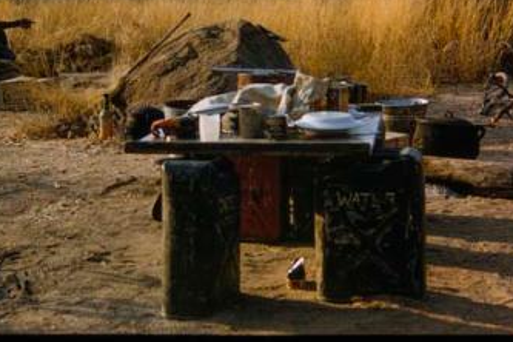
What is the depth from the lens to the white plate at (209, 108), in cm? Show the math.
Edges: (189, 111), (229, 107)
True size across the line of sight ≈ 18.2 cm
Apparent size = √((229 - 189)² + (111 - 107)²) = 40 px
Focal length ≈ 1020 px
Distance from the camera = focal length × true size / apparent size = 1020 × 18.2 / 40 = 464.1 cm
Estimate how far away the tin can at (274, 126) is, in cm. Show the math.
Edges: (276, 114), (276, 139)
True size across the line of sight ≈ 10.1 cm
Apparent size = 139 - 114 = 25 px
Distance from the camera = focal length × true size / apparent size = 1020 × 10.1 / 25 = 412.1 cm
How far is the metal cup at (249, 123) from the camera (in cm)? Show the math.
Edges: (251, 104), (251, 138)
True size across the line of sight ≈ 13.7 cm
Apparent size = 138 - 104 = 34 px
Distance from the camera = focal length × true size / apparent size = 1020 × 13.7 / 34 = 411.0 cm
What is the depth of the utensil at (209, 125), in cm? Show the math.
Edges: (210, 114), (209, 141)
True size across the line of sight ≈ 11.4 cm
Apparent size = √((210 - 209)² + (141 - 114)²) = 27 px
Distance from the camera = focal length × true size / apparent size = 1020 × 11.4 / 27 = 430.7 cm
